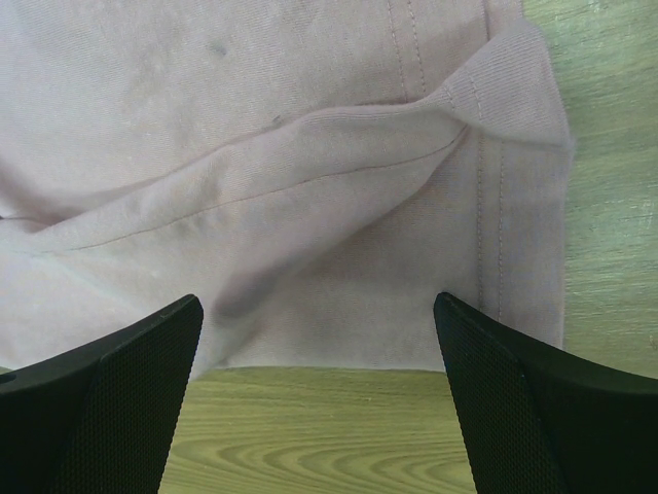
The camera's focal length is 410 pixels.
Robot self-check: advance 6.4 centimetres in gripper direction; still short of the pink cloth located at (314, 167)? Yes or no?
No

